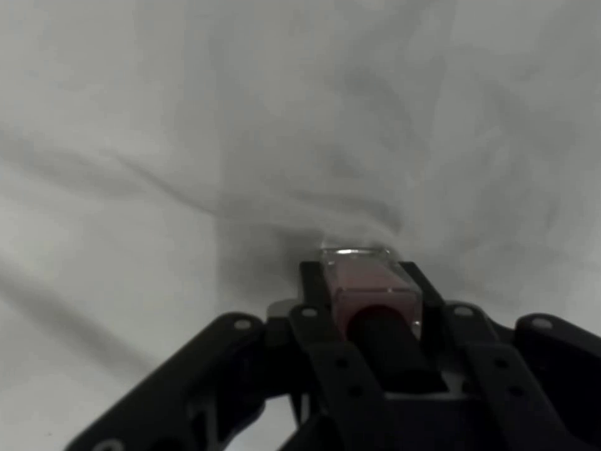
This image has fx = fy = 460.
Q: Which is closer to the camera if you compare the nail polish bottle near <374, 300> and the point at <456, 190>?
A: nail polish bottle near <374, 300>
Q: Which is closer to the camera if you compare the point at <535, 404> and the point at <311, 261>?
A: point at <535, 404>
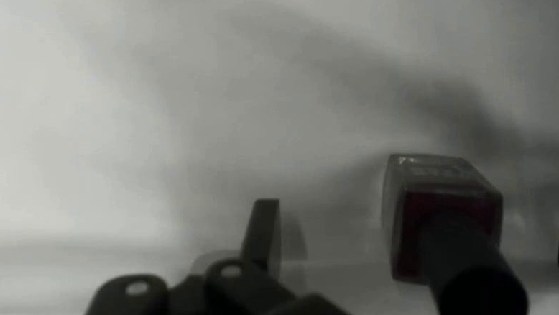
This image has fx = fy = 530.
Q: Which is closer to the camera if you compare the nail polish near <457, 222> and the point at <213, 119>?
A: nail polish near <457, 222>
